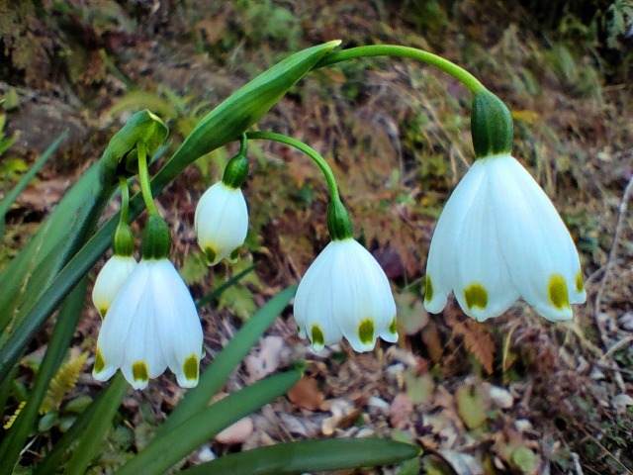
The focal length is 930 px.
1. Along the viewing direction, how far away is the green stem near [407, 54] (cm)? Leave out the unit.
11.7
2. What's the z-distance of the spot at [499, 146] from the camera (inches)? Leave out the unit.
4.5
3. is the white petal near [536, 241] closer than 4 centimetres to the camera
No.
